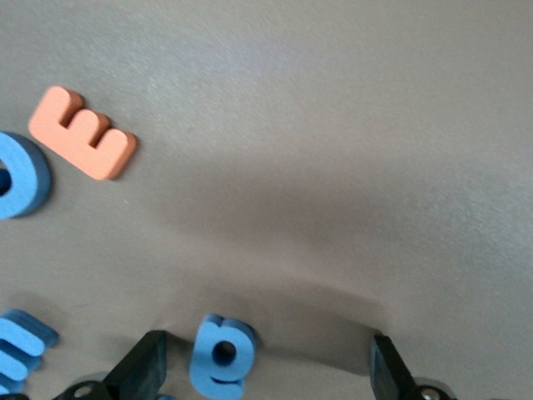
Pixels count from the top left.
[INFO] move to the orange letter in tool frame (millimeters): 64 to the left / 95 up / 34 back
